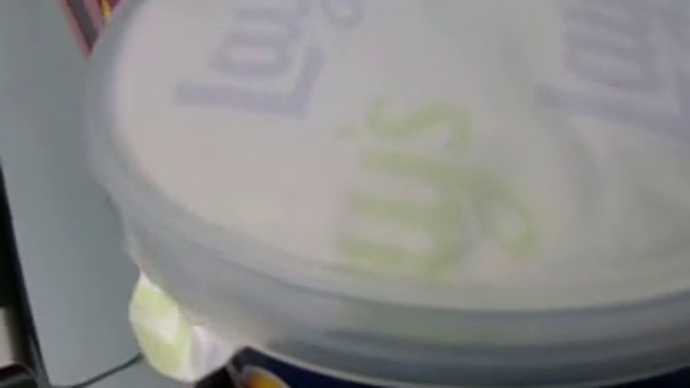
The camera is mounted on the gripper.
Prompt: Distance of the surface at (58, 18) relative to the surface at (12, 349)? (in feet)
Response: 5.7 ft.

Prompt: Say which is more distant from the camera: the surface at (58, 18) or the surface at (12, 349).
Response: The surface at (58, 18).

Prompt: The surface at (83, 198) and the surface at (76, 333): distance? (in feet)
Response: 1.1 ft.

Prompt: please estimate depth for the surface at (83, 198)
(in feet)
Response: 5.3 ft.

